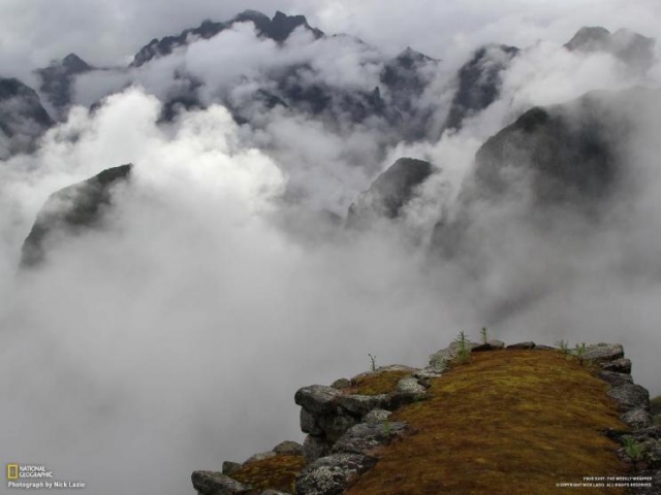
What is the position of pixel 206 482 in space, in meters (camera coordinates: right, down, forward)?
(-8.87, 16.75, 37.97)

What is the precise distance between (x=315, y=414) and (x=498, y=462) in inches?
839

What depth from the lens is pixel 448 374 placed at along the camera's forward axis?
39.8 metres

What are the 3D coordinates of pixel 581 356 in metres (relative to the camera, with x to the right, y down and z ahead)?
(19.58, 8.48, 41.47)

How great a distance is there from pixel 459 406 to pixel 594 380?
37.8 feet

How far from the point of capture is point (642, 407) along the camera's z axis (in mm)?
29969

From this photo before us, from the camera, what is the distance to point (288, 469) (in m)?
44.6

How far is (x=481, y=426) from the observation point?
26125 mm

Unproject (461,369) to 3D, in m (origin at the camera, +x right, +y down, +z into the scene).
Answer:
(10.01, 9.38, 40.81)

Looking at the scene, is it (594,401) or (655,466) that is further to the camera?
(594,401)

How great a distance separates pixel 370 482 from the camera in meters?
22.3

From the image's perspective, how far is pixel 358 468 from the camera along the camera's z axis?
24.3 metres

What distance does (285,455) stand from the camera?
4991 centimetres

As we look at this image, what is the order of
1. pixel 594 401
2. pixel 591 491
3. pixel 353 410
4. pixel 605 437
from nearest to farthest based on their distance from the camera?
pixel 591 491
pixel 605 437
pixel 594 401
pixel 353 410

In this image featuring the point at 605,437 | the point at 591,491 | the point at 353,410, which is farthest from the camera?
the point at 353,410

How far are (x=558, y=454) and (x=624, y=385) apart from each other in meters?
15.4

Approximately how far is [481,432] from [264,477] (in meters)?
24.3

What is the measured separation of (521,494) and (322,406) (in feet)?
75.2

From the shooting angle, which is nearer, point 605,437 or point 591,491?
point 591,491

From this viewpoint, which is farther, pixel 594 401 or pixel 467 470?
pixel 594 401

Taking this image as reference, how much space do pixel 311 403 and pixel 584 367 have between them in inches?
803

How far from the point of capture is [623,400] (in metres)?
31.3

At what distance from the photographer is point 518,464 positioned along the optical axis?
21000 millimetres
